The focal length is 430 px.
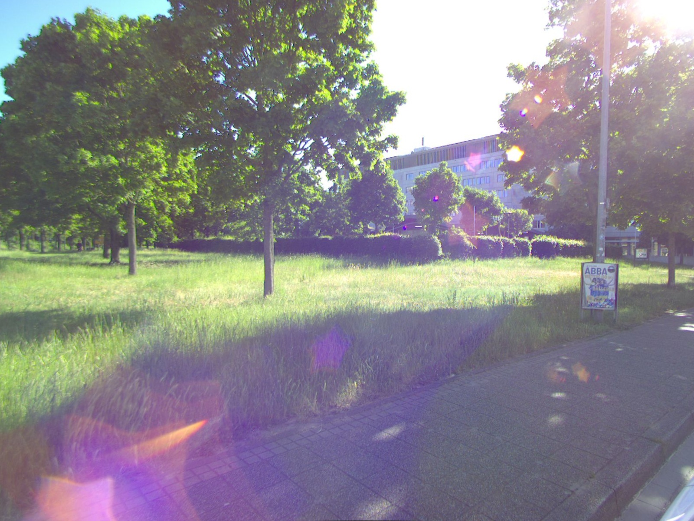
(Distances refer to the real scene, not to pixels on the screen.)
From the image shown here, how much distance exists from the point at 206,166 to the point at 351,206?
28.7m

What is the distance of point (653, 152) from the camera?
1025 cm

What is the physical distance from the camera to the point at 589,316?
8237mm

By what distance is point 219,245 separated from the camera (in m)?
59.0

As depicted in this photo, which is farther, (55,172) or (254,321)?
(55,172)

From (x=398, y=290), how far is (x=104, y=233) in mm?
24559

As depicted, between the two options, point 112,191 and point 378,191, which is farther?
point 378,191

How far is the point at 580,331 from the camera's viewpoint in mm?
7034

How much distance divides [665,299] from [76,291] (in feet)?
54.7

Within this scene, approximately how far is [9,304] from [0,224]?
154ft

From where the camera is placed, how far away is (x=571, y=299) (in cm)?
1198

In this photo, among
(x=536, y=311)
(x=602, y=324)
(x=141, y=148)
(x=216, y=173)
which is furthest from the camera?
(x=141, y=148)

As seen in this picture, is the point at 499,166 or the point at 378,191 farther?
the point at 378,191

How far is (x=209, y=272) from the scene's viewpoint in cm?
1884

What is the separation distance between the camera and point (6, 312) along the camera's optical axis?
7.80 meters

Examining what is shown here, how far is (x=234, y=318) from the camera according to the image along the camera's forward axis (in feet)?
22.8

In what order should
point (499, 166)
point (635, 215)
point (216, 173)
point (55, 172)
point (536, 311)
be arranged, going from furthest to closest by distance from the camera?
point (635, 215)
point (55, 172)
point (499, 166)
point (216, 173)
point (536, 311)

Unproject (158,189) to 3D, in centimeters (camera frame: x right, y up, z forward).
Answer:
(-747, 274, 1750)

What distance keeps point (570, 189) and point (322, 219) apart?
3615cm

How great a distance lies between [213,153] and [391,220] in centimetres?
3192

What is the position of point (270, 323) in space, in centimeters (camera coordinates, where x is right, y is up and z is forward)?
(-113, -90, 652)

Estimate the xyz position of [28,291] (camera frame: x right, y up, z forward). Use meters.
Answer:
(-7.28, -0.68, 10.28)

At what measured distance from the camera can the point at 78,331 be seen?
618 cm
